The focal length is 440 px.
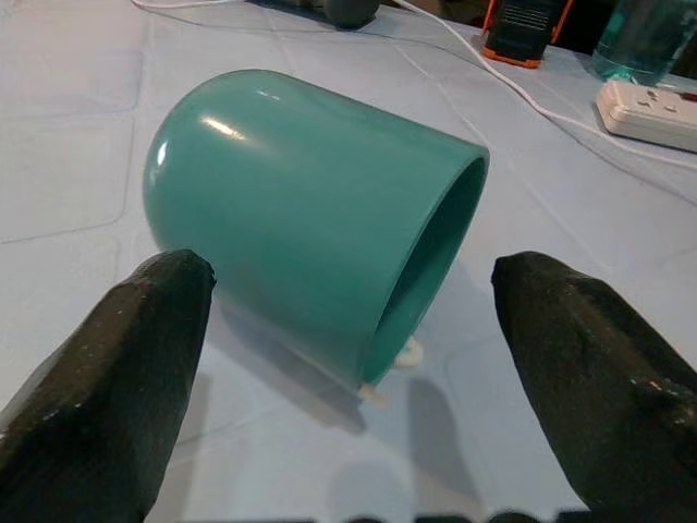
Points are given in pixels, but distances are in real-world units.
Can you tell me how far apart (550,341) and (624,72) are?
1.480 ft

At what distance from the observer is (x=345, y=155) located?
0.356 ft

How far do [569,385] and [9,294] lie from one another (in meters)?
0.18

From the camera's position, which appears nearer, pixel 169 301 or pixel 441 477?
pixel 169 301

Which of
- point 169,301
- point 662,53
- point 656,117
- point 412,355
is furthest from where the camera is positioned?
point 662,53

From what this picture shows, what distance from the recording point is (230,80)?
0.447ft

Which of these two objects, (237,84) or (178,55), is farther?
(178,55)

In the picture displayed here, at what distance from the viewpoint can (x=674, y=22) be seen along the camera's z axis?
376 mm

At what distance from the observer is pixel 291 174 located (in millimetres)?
109

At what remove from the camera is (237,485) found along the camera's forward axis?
4.81 inches

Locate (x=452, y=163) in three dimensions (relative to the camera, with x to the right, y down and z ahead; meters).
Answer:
(0.025, -0.023, 0.104)

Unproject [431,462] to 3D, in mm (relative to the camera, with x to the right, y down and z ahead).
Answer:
(26, 63, 134)

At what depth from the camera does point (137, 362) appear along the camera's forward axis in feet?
0.21

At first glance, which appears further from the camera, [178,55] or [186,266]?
[178,55]

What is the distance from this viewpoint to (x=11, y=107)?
0.830 ft

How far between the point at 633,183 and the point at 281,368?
10.32 inches

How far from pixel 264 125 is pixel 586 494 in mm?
108

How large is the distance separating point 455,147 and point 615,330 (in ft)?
0.20

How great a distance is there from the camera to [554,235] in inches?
8.96

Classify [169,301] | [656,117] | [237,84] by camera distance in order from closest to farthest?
[169,301] < [237,84] < [656,117]

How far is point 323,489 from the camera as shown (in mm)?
125

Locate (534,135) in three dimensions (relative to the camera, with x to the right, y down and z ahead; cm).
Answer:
(13.6, -8.9, 31.4)

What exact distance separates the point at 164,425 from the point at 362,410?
8.2 centimetres
